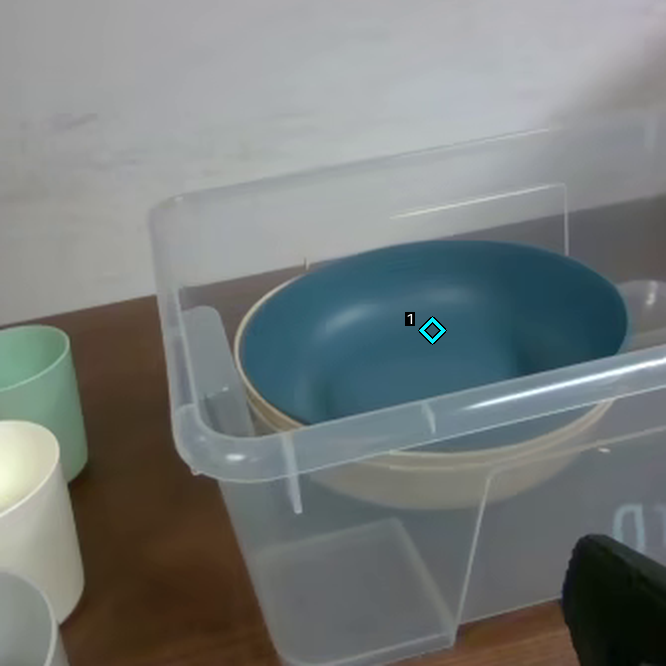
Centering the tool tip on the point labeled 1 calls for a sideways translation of 11.0 cm right.
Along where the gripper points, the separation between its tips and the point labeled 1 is 31.7 cm.
